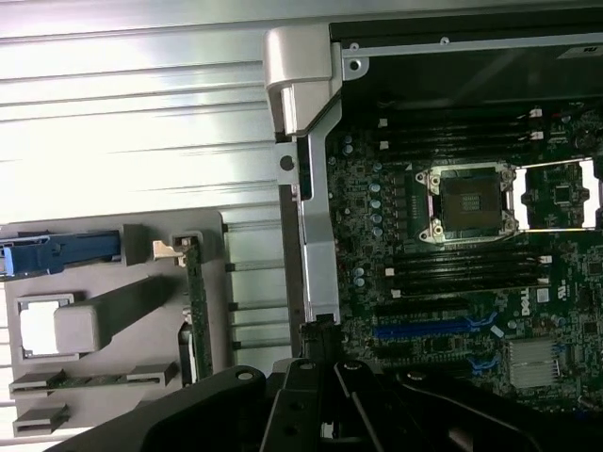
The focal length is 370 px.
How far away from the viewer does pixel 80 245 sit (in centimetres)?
27.1

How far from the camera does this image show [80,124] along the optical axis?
1.201 feet

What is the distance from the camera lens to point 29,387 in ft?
1.124

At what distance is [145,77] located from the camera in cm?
36.4

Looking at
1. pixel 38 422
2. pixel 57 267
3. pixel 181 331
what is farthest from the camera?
pixel 38 422

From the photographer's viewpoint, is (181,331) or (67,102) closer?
(181,331)

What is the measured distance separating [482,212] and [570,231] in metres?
0.089

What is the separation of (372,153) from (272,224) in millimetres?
118

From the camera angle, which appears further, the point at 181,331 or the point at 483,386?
the point at 483,386

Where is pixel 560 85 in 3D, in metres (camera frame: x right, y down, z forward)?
(0.220, -0.123, 0.310)

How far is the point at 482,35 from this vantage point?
0.202 m

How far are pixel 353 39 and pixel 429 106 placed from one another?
0.171 meters

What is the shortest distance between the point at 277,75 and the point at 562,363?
0.381 meters

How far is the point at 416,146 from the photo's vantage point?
1.146 feet

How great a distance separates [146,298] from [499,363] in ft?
1.114

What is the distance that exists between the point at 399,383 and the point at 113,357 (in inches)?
13.78

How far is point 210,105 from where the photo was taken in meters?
0.365

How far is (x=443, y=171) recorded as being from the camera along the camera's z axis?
0.352 m

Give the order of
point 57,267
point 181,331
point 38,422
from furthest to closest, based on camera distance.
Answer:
point 38,422 > point 181,331 > point 57,267

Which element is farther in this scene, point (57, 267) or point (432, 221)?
point (432, 221)

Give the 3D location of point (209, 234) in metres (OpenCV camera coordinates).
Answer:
(-0.086, 0.003, 0.353)

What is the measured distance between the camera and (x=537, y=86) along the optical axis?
1.012ft

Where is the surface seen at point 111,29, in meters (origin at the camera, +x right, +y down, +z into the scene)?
(-0.186, -0.199, 0.362)
